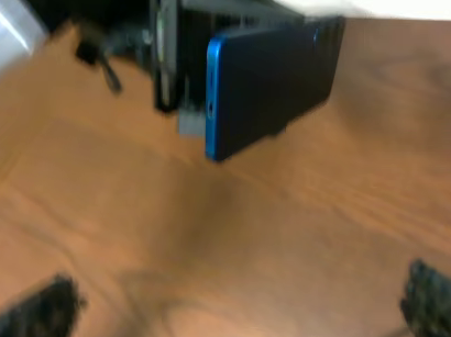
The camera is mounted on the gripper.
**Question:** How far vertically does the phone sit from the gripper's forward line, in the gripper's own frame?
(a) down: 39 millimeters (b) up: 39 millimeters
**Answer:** (b) up: 39 millimeters

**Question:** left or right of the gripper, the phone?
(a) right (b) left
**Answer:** (a) right

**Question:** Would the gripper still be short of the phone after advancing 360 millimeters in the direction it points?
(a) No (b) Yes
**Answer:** (a) No

